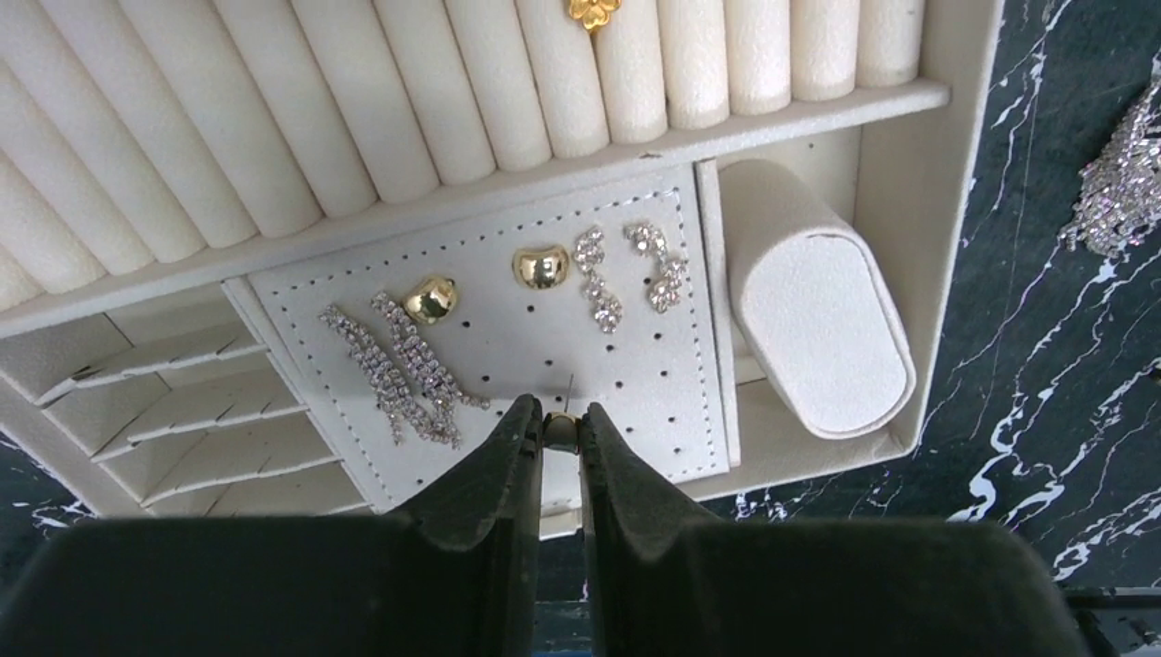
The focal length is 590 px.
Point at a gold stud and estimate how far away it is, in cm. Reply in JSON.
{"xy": [538, 266], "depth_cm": 13.4}
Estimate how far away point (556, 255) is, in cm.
13.3
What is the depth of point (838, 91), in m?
0.124
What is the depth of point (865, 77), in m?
0.124
